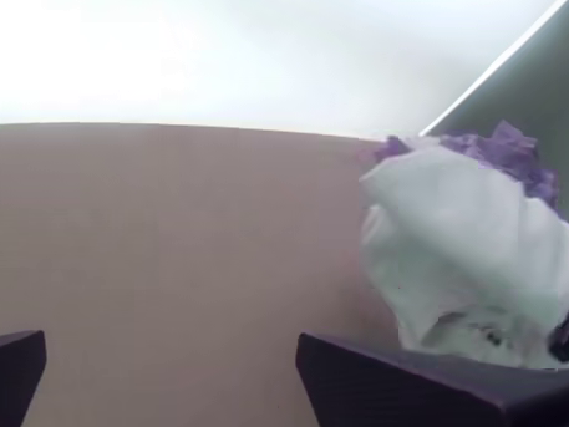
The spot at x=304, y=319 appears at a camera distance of 16.9 inches.
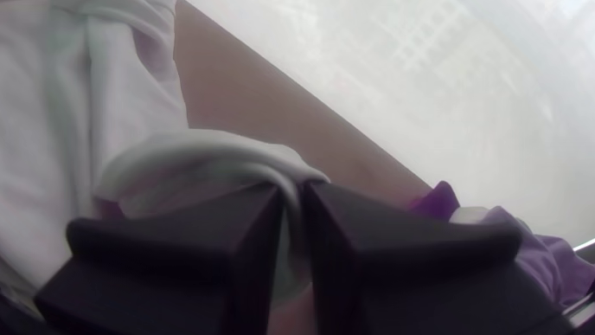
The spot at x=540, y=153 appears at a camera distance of 15.9 inches.
